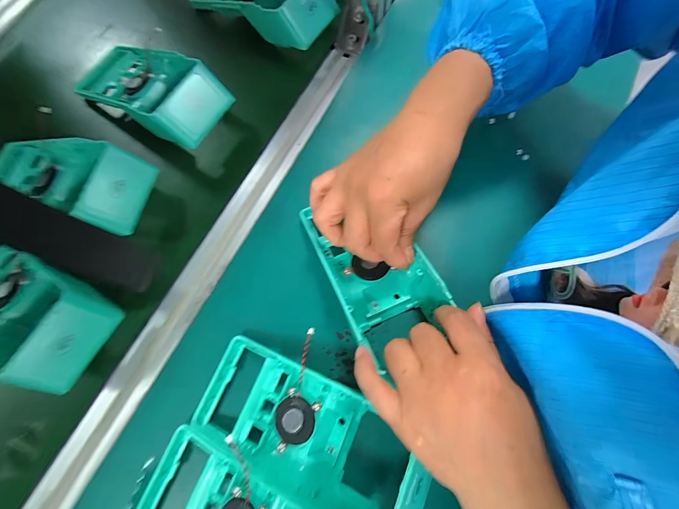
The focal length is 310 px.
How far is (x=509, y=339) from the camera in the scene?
213 mm

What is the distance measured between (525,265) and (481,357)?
6.5cm

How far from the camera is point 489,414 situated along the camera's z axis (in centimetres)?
18.3

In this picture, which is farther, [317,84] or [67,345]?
[317,84]

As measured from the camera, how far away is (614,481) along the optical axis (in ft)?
0.483

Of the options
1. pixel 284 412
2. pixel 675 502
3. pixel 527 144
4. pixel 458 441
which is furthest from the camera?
pixel 527 144

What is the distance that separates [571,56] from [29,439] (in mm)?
546

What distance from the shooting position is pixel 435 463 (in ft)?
0.621

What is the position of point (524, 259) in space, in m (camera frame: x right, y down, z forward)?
(0.120, 0.003, 0.205)

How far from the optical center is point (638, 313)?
0.606 feet

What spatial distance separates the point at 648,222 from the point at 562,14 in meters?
0.156

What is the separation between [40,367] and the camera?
0.246m

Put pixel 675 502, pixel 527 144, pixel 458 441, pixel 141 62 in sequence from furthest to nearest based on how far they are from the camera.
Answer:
1. pixel 141 62
2. pixel 527 144
3. pixel 458 441
4. pixel 675 502

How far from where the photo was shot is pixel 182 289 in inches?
11.94

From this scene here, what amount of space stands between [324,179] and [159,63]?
0.865 feet

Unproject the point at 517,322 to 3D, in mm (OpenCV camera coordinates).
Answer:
(119, 45, 211)

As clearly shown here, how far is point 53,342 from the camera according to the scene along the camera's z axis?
0.251 meters

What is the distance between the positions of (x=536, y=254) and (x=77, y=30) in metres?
0.701

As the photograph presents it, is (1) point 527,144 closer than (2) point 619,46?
No

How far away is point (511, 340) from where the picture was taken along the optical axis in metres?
0.211

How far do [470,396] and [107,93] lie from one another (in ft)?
1.526

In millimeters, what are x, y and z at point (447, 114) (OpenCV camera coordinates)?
(78, -101, 228)

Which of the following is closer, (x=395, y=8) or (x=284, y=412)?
(x=284, y=412)
